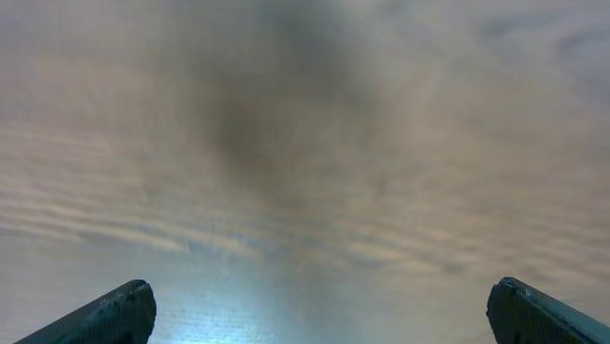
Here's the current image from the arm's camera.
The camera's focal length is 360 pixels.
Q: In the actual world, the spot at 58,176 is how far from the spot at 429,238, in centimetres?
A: 31.2
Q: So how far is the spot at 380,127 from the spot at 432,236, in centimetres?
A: 11.1
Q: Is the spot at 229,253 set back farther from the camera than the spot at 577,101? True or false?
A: False.
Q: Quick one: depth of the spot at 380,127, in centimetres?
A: 32.9
